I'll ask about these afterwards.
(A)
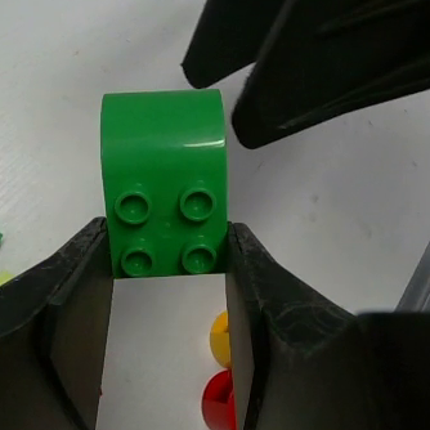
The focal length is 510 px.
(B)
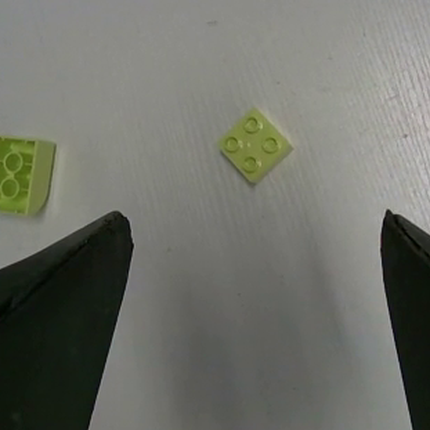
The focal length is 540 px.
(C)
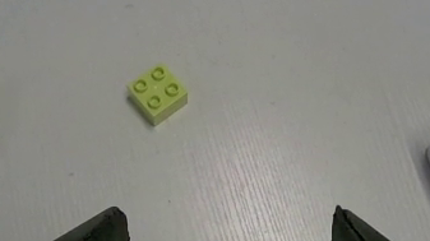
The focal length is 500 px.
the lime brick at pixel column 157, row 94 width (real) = 0.036 metres
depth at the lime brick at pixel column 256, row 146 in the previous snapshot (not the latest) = 0.313 metres
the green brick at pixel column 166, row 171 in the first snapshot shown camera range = 0.127 metres
